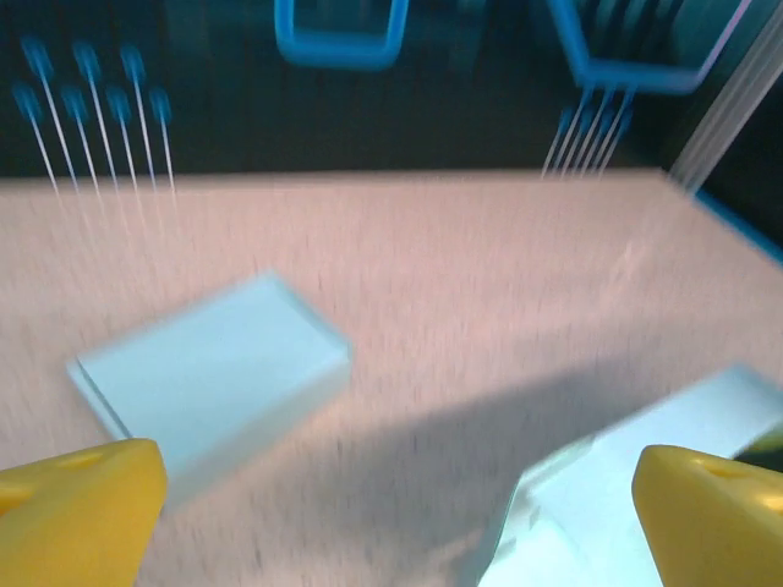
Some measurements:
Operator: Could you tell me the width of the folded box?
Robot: around 152 mm
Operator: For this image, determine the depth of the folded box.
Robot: around 304 mm
